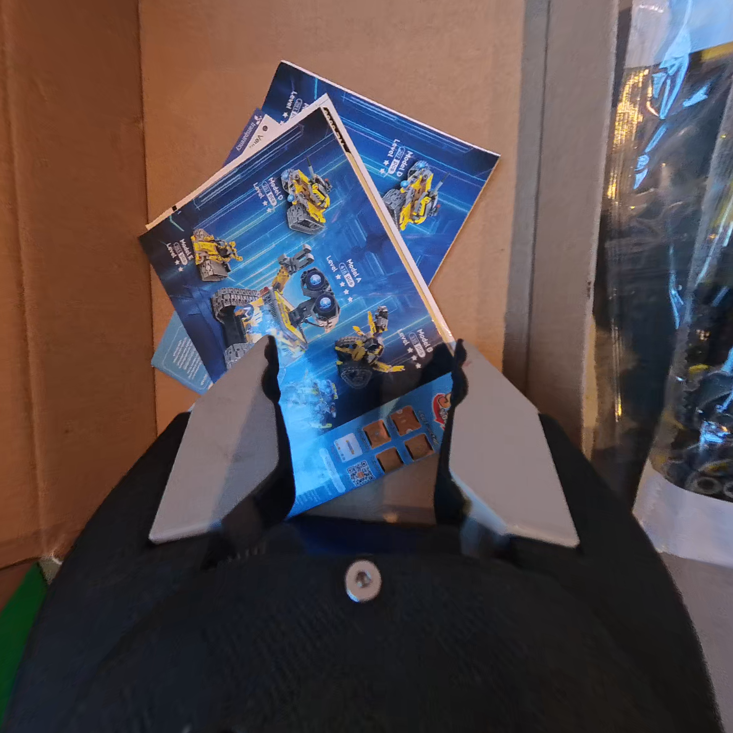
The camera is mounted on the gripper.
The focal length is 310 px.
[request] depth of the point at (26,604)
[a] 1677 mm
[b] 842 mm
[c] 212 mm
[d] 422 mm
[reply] [c]
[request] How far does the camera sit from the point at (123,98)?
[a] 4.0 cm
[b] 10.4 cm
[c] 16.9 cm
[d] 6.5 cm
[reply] [c]
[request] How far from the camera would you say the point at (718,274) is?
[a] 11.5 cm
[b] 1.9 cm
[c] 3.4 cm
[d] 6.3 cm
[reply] [a]
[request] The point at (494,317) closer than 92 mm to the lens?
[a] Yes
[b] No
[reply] [b]
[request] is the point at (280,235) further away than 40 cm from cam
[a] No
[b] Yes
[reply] [a]
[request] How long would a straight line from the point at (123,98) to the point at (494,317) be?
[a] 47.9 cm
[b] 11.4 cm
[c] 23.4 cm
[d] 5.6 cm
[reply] [c]
